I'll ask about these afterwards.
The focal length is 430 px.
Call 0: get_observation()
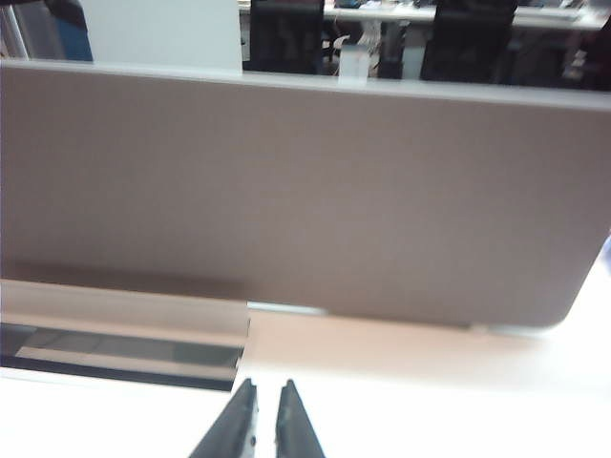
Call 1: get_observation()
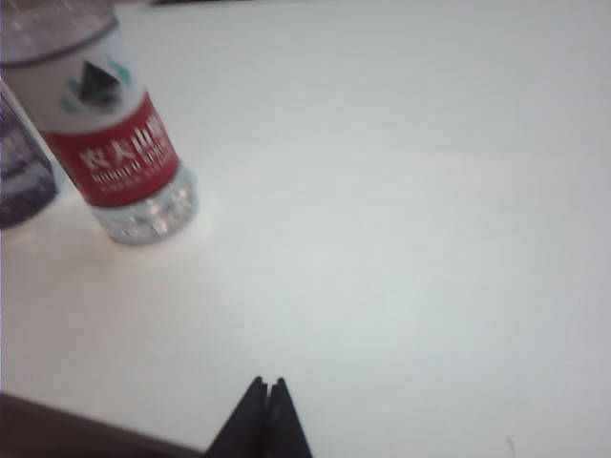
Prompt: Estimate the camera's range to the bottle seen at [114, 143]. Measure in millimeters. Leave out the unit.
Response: 227

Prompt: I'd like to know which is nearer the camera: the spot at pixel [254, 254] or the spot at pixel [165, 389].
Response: spot at pixel [165, 389]

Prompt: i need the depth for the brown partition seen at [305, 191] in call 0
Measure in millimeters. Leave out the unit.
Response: 506

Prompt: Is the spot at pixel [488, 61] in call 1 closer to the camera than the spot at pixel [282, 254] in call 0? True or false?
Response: True.

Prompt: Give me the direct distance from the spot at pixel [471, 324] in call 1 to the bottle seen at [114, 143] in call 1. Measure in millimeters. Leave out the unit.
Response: 201

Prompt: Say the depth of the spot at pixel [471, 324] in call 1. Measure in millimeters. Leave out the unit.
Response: 205

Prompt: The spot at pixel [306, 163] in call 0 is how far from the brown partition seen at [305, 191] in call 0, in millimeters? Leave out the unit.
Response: 37

